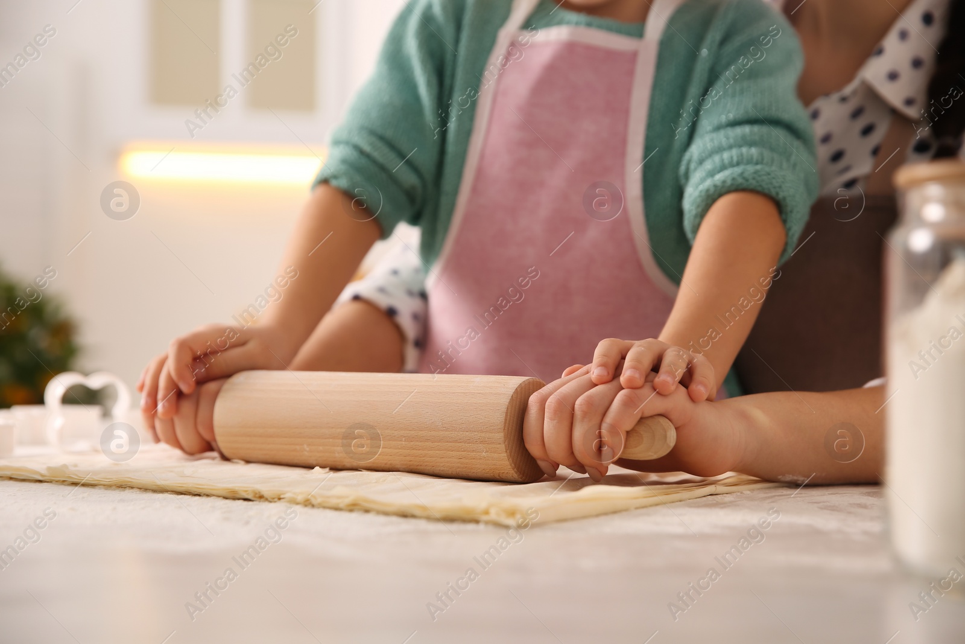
The rolling pin handle seen at (x=649, y=439) is at a depth of 0.687 m.
For the heart-shaped cookie cutter, the width is 0.062 m.
